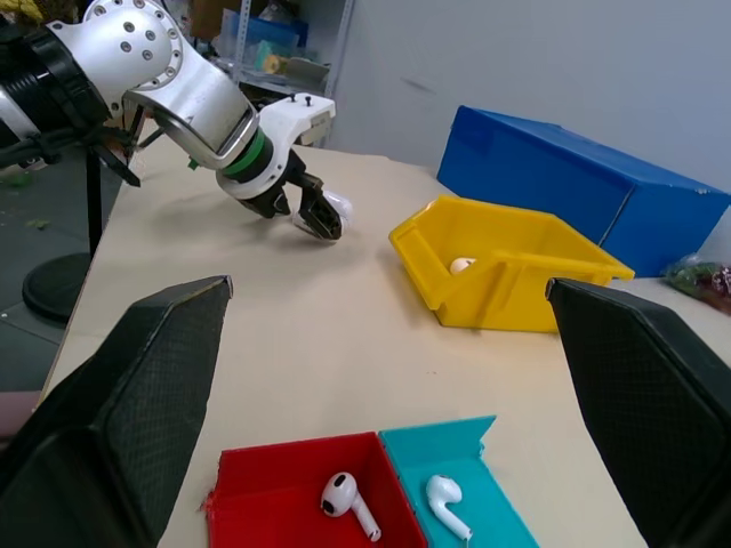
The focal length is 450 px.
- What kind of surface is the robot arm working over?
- A pale, light-coloured tabletop
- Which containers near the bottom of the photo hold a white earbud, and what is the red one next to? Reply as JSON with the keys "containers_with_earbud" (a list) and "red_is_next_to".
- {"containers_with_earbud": ["red container", "teal container"], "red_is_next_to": "teal container"}
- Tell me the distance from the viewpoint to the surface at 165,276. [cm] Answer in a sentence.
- In this image, the depth of the surface at 165,276 is roughly 35.1 centimeters.
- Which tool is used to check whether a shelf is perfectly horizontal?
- A spirit level
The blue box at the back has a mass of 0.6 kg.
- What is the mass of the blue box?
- 0.6 kg
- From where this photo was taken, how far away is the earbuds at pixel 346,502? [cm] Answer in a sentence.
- The distance between the lens and the earbuds at pixel 346,502 is 21.3 centimeters.
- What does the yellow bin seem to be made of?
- Plastic
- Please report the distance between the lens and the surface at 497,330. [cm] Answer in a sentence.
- The range from the camera to the surface at 497,330 is 41.5 centimeters.
